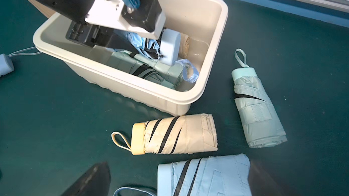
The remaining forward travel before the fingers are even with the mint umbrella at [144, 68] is twenty-seven centimetres.
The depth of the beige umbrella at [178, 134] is thirty-one centimetres.
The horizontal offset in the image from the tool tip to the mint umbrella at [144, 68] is seven centimetres to the left.
